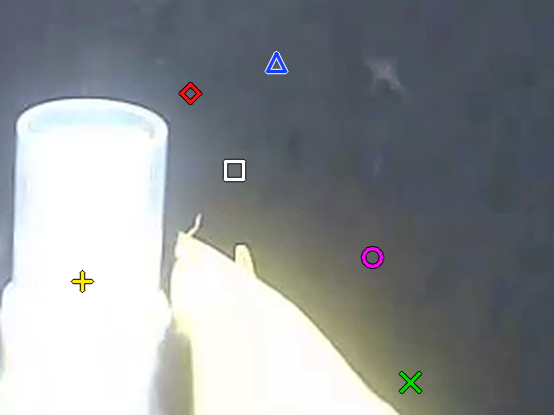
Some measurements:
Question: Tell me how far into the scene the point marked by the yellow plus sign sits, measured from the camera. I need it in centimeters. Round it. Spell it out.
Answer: twelve centimetres

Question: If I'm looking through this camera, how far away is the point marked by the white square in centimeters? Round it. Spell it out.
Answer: twenty-six centimetres

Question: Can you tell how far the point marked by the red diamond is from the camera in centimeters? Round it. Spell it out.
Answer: twenty-six centimetres

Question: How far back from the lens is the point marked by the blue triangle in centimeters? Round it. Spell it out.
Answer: twenty-seven centimetres

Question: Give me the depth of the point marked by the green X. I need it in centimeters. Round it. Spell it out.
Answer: twenty-five centimetres

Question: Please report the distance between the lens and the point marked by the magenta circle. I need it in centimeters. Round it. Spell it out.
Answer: twenty-six centimetres

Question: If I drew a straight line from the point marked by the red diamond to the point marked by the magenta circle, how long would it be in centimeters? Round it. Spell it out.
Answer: seven centimetres

